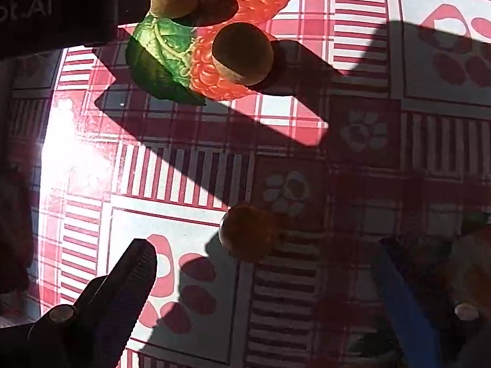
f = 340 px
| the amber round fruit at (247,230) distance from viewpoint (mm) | 119 |
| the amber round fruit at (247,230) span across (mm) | 21 |
